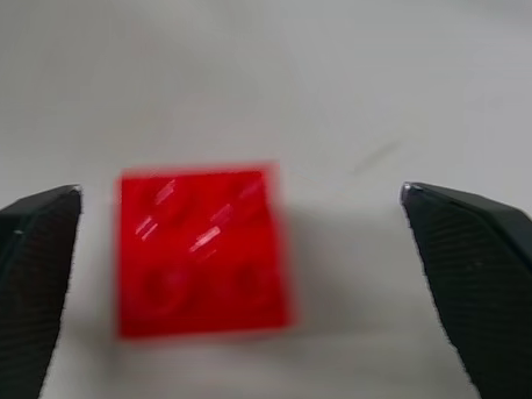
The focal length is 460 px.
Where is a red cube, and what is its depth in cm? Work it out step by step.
Position in the image: (201, 244)
Edge pixels: (198, 170), (205, 332)
Span in the image = sqrt((205 - 198)^2 + (332 - 170)^2) = 162 px
Actual span: about 3.1 cm
Depth = focal length * actual span / span in the image = 460 * 3.1 / 162 = 8.8 cm
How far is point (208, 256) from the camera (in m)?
0.086
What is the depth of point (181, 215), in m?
0.089
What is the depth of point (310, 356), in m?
0.095
